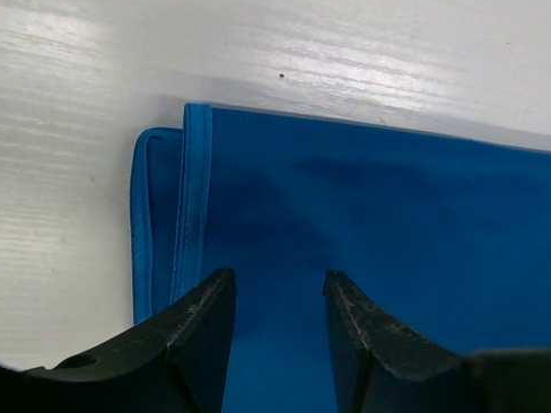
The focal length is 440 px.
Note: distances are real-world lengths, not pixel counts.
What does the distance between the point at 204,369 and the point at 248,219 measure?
0.280 ft

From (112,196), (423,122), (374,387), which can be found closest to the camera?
(374,387)

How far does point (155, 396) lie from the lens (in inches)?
2.72

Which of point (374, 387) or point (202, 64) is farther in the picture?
point (202, 64)

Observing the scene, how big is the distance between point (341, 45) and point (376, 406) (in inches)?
5.87

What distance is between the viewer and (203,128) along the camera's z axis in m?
0.162

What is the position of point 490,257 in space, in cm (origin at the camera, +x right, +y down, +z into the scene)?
(11.0, 2.6, 21.9)

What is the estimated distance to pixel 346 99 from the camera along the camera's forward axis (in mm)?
185

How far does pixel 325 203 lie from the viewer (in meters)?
0.185

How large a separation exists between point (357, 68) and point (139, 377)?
15.3 centimetres

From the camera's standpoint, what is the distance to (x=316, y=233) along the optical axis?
0.190 m

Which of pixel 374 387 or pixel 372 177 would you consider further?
pixel 372 177

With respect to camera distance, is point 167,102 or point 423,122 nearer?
point 167,102

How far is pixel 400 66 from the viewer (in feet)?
0.609

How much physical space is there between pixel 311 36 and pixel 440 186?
8.6 cm

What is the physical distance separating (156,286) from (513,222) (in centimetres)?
17.2

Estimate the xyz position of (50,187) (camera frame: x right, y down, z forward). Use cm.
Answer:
(-8.4, -0.7, 16.9)

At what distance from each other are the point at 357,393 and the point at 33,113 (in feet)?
0.475

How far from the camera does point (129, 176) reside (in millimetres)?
174

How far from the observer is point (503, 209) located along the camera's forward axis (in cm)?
20.9

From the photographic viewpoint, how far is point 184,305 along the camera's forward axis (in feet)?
0.353

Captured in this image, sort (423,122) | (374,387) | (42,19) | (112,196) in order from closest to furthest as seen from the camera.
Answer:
(374,387) < (42,19) < (112,196) < (423,122)

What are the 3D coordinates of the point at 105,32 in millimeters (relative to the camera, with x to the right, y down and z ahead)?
(-58, -60, 157)
